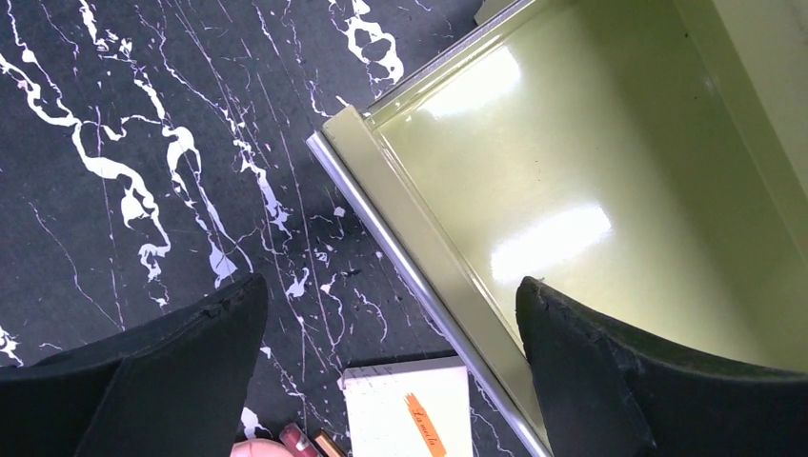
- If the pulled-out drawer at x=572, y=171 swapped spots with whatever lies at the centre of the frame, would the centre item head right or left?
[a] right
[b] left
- a
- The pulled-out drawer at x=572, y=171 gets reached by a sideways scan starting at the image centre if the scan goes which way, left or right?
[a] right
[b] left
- a
